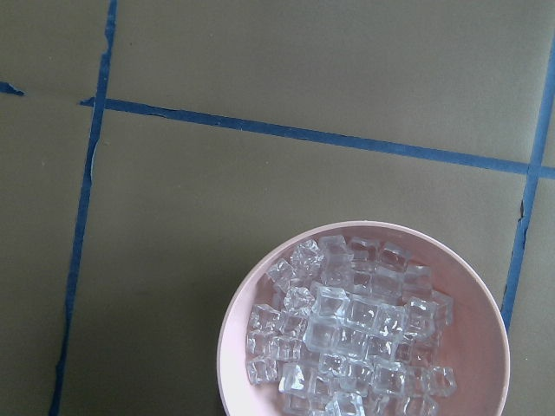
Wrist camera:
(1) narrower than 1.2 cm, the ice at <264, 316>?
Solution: No
